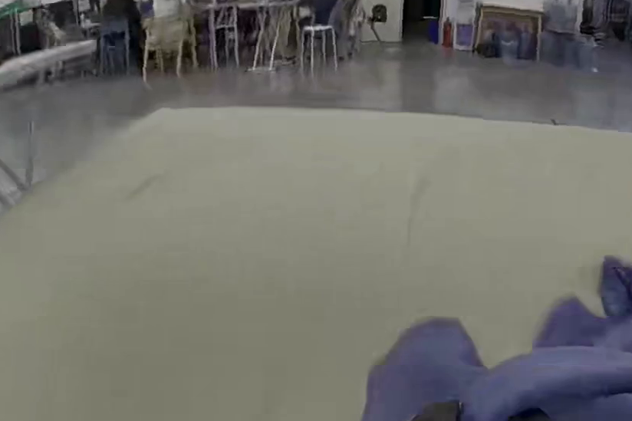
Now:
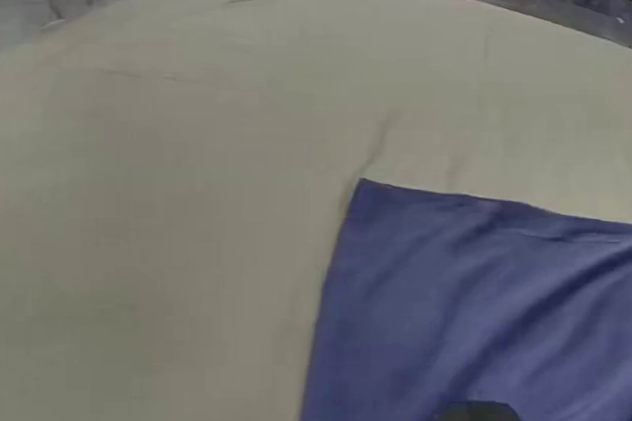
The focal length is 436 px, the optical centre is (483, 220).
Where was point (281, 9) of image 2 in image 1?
[184, 190]
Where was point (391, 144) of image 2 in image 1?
out of view
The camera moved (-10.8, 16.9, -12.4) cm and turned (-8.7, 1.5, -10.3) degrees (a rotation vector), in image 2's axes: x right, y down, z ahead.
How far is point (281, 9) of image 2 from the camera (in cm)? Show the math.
Match in image 1: (184, 190)
Lens distortion: too large to triangulate
Depth by eye ≈ 71.0 cm
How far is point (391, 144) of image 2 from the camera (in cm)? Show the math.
Match in image 1: out of view, so can't triangulate
Depth by eye ≈ 42.2 cm
